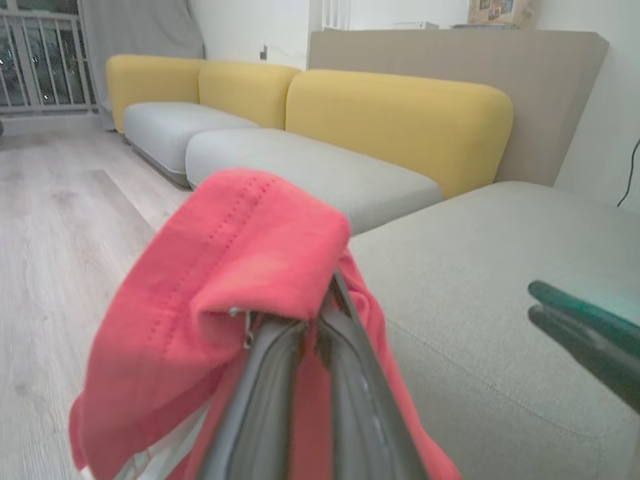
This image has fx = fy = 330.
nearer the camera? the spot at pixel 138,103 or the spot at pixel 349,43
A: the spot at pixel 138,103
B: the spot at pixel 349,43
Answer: B
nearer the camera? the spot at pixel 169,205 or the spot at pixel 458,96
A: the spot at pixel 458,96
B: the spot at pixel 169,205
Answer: A
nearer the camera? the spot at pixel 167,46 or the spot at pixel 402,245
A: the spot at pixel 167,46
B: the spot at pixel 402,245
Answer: B
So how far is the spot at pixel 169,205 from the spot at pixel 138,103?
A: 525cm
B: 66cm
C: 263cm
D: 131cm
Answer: D
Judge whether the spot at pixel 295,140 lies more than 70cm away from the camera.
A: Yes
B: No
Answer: A
